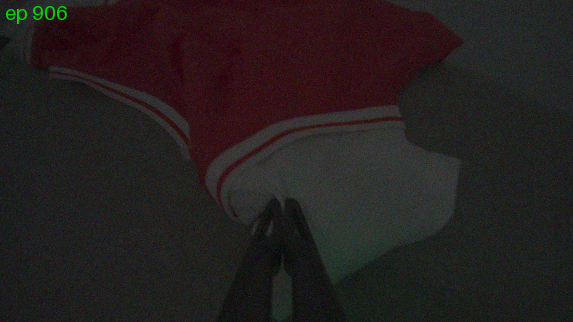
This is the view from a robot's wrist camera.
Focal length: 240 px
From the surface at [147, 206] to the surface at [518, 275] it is 23.3 cm.
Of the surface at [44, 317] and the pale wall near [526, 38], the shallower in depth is the surface at [44, 317].
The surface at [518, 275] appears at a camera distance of 13.1 cm.
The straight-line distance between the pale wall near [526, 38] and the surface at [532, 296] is 32.4 cm.
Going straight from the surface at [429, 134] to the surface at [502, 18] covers 23.5 cm.
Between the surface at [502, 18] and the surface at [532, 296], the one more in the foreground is the surface at [532, 296].
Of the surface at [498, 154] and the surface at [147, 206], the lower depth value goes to the surface at [147, 206].
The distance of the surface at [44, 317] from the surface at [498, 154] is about 33.3 cm.
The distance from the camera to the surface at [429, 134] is 19.8 cm.
